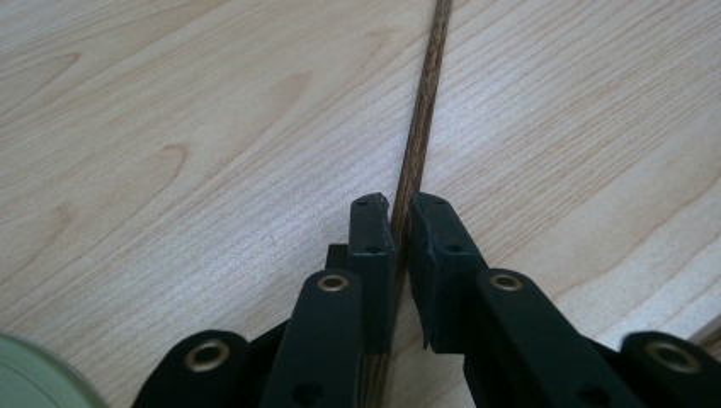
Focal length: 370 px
The thin dark wooden chopstick at (422, 109) is less than 0.08 m from camera, true? Format: JSON
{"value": false}
Tell me which of pixel (300, 334) and pixel (575, 313) sits nearer to the lens. Format: JSON
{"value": "pixel (300, 334)"}
How far into the scene is pixel (92, 84), counting from the camera? Measure in meters. Format: JSON
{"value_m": 0.138}
Depth comparison between pixel (485, 320) and pixel (164, 99): which is farther? Format: JSON
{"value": "pixel (164, 99)"}
